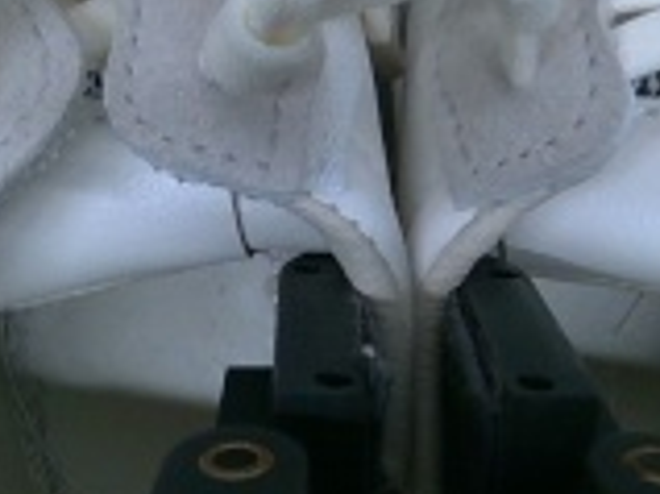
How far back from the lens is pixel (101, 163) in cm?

9.5 cm

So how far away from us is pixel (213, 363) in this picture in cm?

14.4 cm

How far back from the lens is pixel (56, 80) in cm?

9.0 cm

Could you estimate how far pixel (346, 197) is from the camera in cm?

8.9 cm

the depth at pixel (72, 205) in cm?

9.5 cm

